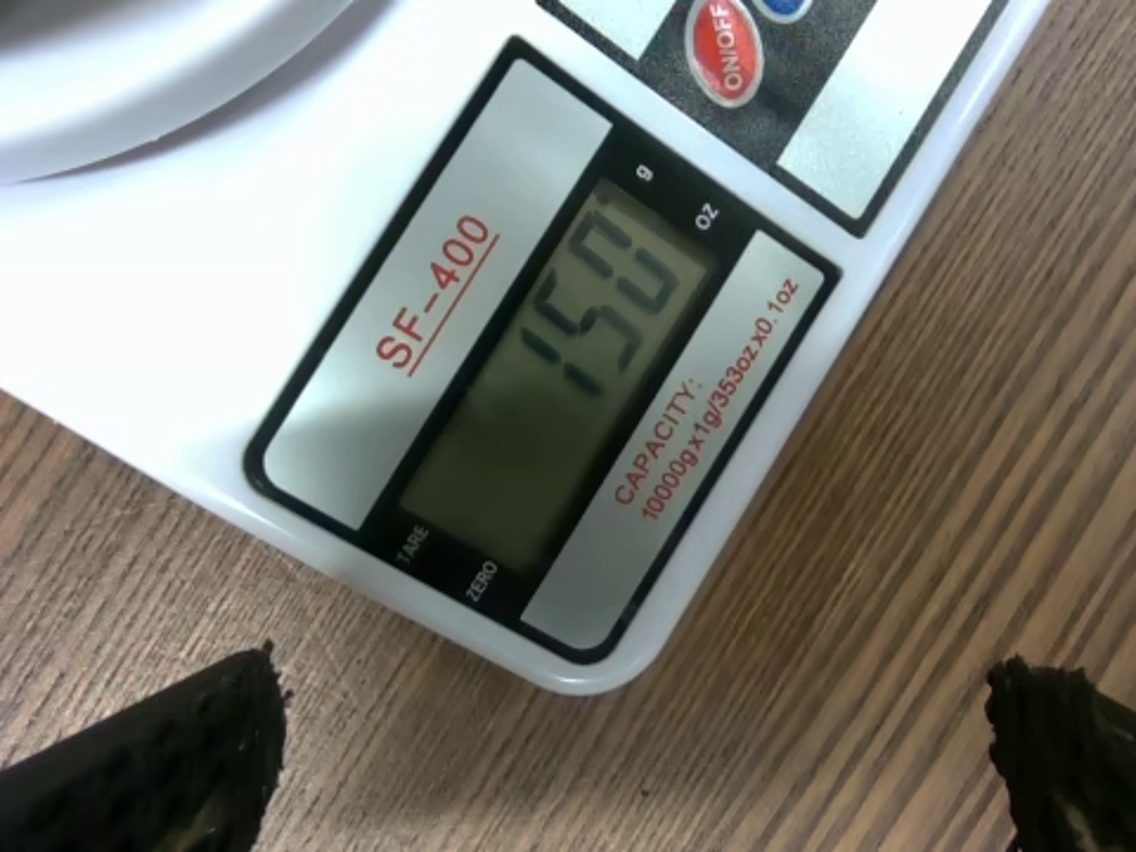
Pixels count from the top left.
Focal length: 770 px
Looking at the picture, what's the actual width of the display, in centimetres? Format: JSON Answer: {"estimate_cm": 2.0}
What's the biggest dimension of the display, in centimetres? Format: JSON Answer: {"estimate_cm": 5.1}
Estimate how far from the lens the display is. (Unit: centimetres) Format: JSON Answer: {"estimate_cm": 10.4}
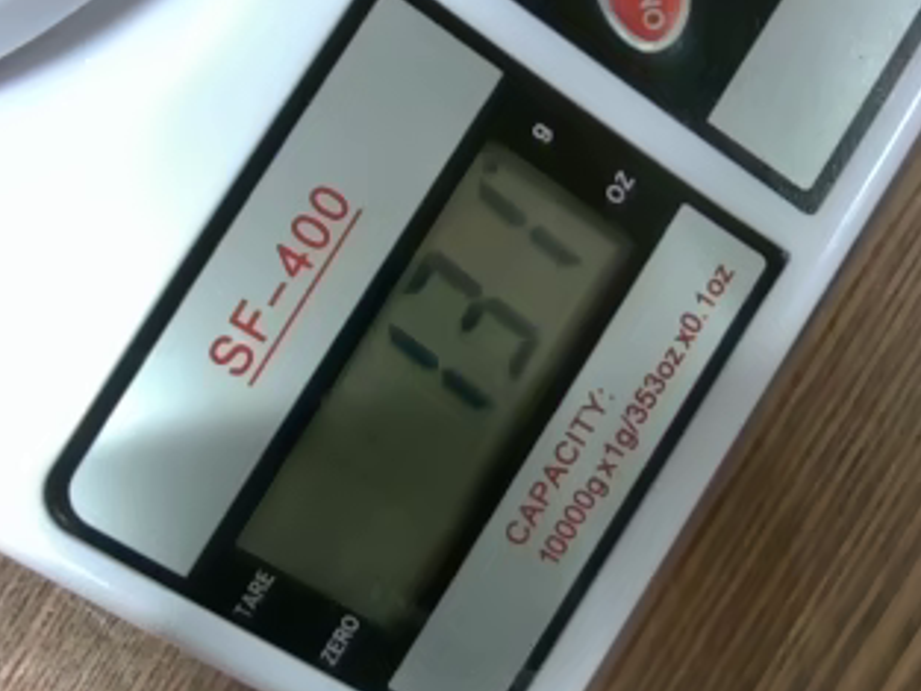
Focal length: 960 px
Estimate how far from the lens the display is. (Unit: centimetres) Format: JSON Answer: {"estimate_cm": 10.5}
